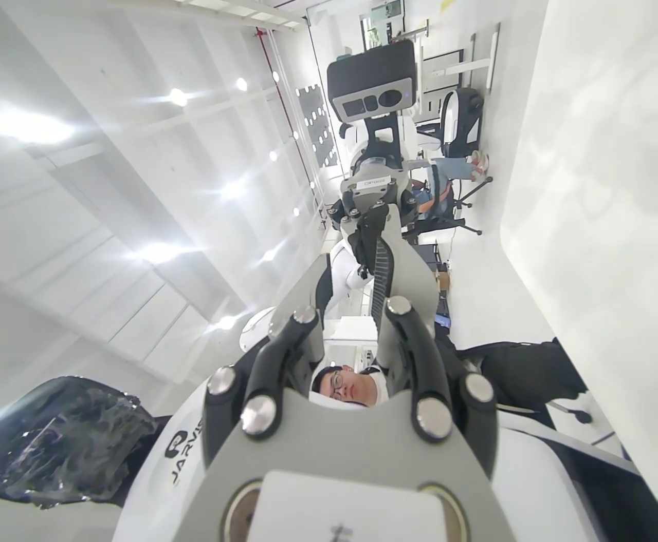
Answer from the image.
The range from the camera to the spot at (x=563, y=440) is 37cm.
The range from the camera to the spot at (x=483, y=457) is 6cm.
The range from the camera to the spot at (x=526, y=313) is 180cm.
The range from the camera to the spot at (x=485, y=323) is 268cm.
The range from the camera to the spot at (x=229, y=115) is 436cm.
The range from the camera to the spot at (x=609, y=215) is 23cm.
